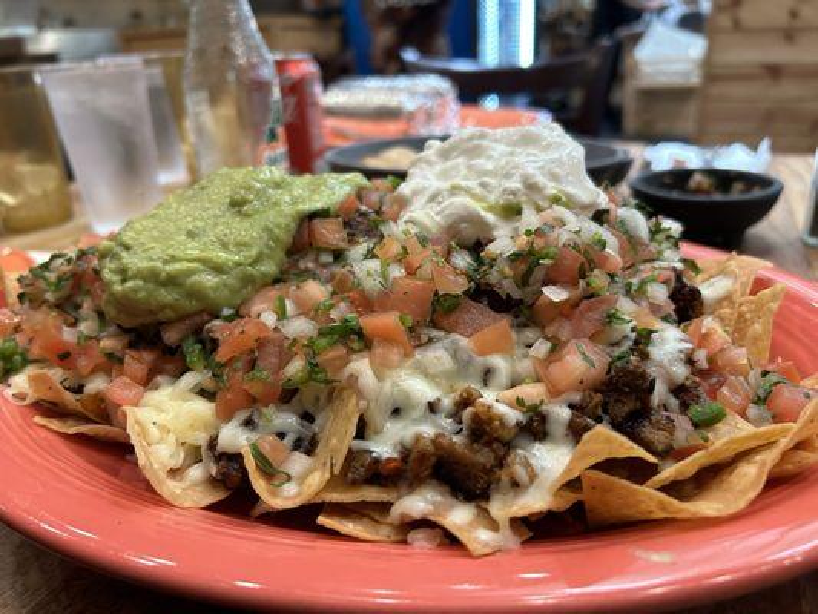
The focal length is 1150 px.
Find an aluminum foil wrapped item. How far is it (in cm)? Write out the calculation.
Position in the image: (392, 106)
Edges: (324, 109), (459, 103)
Span in the image = sqrt((459 - 324)^2 + (109 - 103)^2) = 135 px
True span ≈ 15.6 cm
Depth = focal length * true span / span in the image = 1150 * 15.6 / 135 = 132.9 cm
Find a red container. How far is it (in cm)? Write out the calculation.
Position in the image: (301, 109)
Edges: (296, 54), (307, 172)
Span in the image = sqrt((307 - 296)^2 + (172 - 54)^2) = 119 px
True span ≈ 10.9 cm
Depth = focal length * true span / span in the image = 1150 * 10.9 / 119 = 105.3 cm
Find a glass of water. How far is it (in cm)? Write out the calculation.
Position in the image: (106, 137)
Edges: (89, 63), (126, 220)
Span in the image = sqrt((126 - 89)^2 + (220 - 63)^2) = 161 px
True span ≈ 13.6 cm
Depth = focal length * true span / span in the image = 1150 * 13.6 / 161 = 97.1 cm
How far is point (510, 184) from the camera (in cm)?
69.0
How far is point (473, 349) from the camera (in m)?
0.634
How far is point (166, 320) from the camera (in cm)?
67.1
